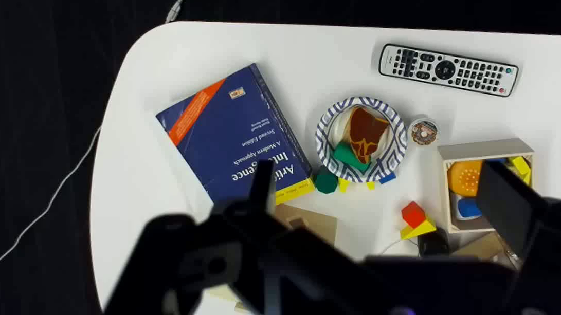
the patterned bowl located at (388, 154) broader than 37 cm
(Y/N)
N
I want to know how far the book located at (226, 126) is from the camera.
It's about 63.9 cm away.
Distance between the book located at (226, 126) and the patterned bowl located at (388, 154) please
The distance is about 27.8 cm.
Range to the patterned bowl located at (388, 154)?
Approximately 63.3 cm.
